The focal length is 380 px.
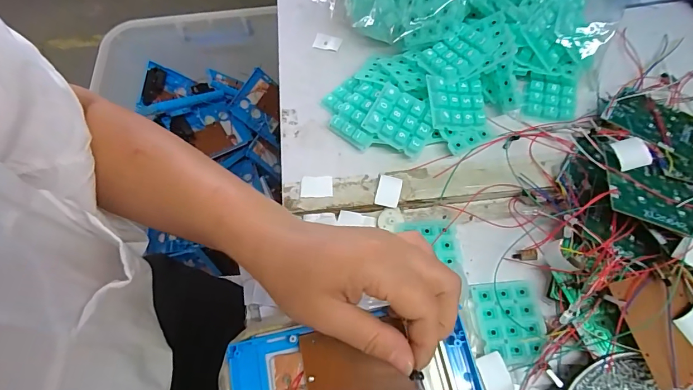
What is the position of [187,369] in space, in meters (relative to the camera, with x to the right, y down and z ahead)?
(-0.160, 0.175, 0.383)

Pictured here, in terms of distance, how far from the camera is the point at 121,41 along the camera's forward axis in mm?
897

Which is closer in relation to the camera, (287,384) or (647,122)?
(287,384)

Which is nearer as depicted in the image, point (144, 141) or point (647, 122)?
point (144, 141)

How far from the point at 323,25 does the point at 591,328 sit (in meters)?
0.39

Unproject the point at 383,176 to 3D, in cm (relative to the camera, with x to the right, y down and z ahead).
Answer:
(3.4, -1.7, 34.7)

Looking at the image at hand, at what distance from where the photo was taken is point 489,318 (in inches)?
11.82

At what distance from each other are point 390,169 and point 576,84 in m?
0.21

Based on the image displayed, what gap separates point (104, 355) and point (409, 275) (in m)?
0.19

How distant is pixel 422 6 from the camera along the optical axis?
0.35m

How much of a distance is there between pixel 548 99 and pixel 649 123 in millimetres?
86

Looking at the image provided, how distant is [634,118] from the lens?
349 mm

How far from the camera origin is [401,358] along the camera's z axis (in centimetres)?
21.2

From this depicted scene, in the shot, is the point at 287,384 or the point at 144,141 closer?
the point at 287,384

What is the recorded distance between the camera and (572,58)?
0.36 metres

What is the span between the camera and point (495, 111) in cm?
37.0

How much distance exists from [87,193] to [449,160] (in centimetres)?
29.2

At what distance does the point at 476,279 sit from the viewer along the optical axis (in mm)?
317

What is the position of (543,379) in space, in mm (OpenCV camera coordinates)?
(147, 138, 284)

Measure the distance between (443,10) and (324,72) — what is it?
0.13 meters

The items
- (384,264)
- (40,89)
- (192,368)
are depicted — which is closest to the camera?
(384,264)

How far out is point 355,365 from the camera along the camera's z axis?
0.855ft

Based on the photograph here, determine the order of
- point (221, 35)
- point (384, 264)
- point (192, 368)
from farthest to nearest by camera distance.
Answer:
point (221, 35)
point (192, 368)
point (384, 264)
